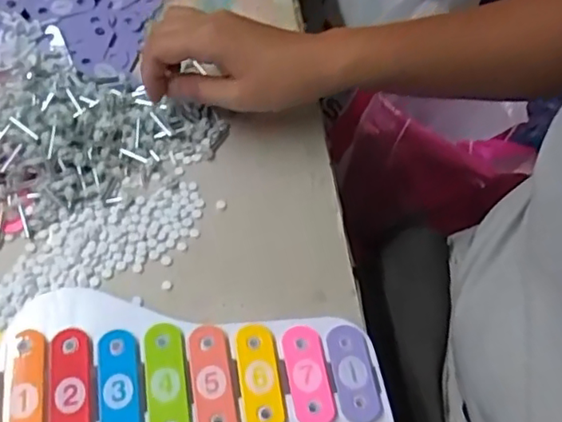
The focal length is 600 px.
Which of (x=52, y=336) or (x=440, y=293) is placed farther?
(x=440, y=293)

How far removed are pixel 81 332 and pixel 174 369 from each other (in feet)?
0.208

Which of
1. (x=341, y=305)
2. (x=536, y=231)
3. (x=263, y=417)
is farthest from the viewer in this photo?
(x=341, y=305)

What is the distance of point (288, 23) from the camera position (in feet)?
2.037

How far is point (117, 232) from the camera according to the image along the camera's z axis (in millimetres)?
439

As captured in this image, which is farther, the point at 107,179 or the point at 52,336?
the point at 107,179

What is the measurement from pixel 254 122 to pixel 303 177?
0.067 meters

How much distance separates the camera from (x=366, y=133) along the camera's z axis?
27.66 inches

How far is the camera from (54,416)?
33.2cm

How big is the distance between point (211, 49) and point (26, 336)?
230 mm

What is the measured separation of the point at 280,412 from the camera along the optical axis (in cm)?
34.1

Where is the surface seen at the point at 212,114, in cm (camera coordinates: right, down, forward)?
(-5.8, -8.1, 49.8)

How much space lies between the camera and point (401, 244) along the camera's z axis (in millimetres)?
531

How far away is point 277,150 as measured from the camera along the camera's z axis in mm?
492

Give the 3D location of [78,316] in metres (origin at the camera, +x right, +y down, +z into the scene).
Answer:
(-0.126, 0.066, 0.364)

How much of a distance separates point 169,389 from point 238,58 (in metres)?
0.233

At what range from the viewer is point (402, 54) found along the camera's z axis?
1.470 feet

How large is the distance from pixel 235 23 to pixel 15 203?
209 mm

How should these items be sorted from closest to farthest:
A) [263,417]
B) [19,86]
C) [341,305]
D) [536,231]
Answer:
[263,417]
[536,231]
[341,305]
[19,86]

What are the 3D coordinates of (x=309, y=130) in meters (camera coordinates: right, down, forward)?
(0.023, -0.067, 0.499)

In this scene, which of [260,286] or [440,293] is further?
[440,293]

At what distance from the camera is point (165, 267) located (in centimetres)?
42.7

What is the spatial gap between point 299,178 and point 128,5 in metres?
0.263
